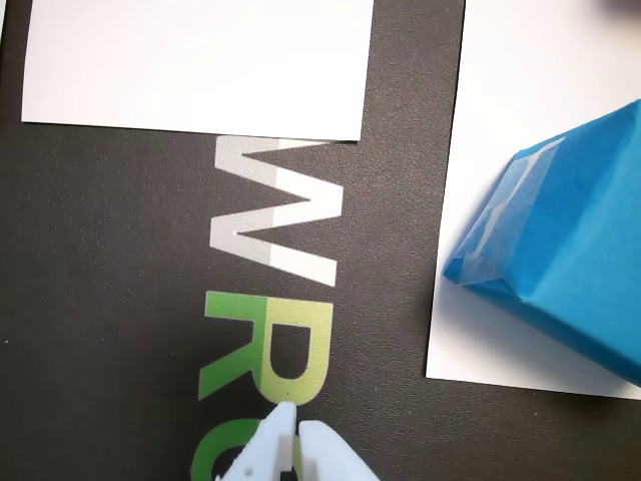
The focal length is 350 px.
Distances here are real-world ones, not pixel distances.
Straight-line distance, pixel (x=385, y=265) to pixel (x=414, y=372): 0.042 m.
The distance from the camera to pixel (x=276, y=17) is 0.121 m.
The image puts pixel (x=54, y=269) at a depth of 0.132 m.
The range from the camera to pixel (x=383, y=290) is 0.128 m.
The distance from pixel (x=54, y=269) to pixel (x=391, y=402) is 0.137 m.
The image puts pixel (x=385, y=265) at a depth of 0.127 m.
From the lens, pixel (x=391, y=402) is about 0.131 m away.
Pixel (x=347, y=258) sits 0.127 m from the camera.
